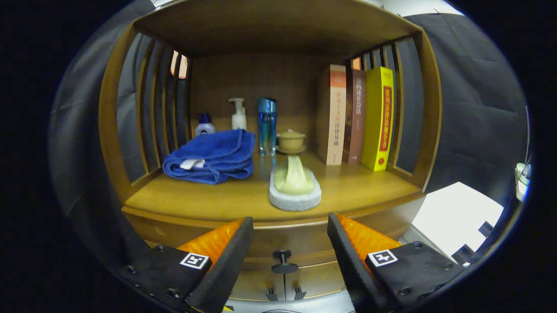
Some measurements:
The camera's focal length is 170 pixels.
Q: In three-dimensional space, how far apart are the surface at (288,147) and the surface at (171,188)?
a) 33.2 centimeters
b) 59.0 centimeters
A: a
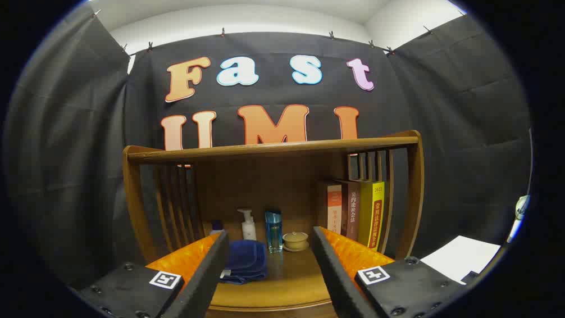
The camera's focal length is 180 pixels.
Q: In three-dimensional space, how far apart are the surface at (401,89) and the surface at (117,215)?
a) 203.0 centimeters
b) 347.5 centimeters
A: a
